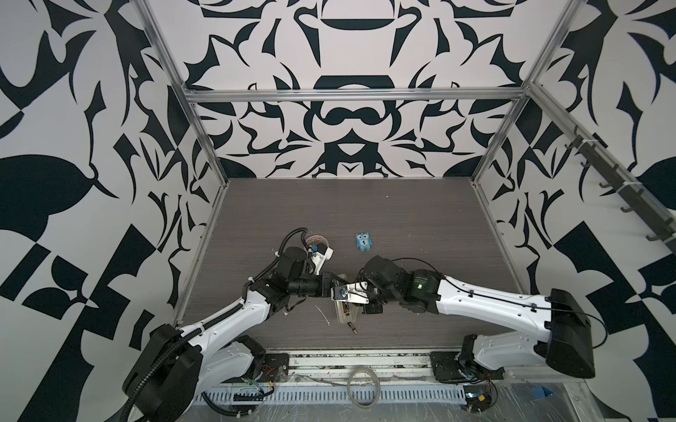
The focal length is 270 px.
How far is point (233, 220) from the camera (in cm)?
112.4
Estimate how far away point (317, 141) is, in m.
1.125
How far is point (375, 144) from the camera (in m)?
1.147
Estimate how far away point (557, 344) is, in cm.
40.6
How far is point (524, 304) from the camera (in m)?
0.457
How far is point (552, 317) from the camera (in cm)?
43.3
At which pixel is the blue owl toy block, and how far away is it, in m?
(363, 240), 1.004 m
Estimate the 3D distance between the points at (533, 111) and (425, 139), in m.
0.374
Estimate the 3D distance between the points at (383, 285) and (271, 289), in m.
0.268
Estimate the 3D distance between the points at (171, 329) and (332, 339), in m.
0.488
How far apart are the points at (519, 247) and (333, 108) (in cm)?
86.5
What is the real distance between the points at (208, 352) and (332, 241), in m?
0.590
